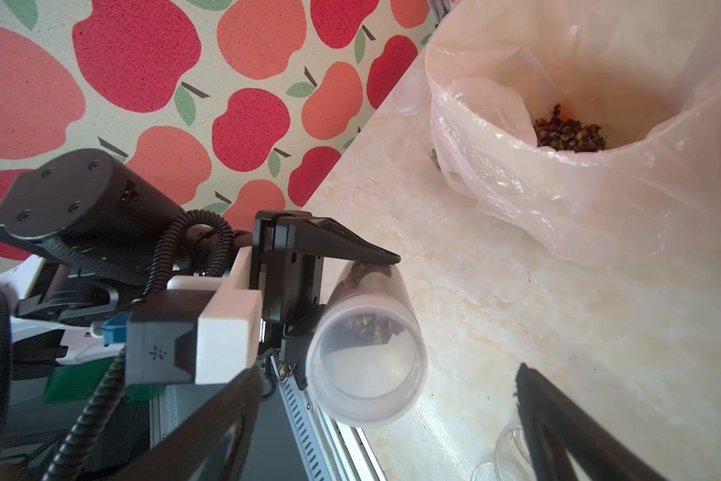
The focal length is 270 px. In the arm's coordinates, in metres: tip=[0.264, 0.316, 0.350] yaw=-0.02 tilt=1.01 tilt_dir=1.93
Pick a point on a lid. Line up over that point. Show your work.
Lid: at (365, 375)
Going straight down, the gripper lands at: (425, 382)
Gap right in the image ≈ -0.027 m
Gap up in the image ≈ 0.002 m
Image right, in the arm's axes = (cos(yaw), sin(yaw)) = (cos(-0.02), sin(-0.02)) = (1.000, -0.020)
Image up, in the arm's axes = (-sin(yaw), cos(yaw)) = (0.020, 1.000)
Move = gap right · image right + gap up · image up = -0.027 · (1.000, -0.020) + 0.002 · (0.020, 1.000) = (-0.027, 0.003) m
New position = tip + move = (0.264, 0.316) + (-0.027, 0.003) = (0.237, 0.319) m
Distance to move = √((-0.027)² + 0.003²) = 0.027 m
Lined up to begin with (within 0.02 m)? 0.027 ≥ 0.02, so no
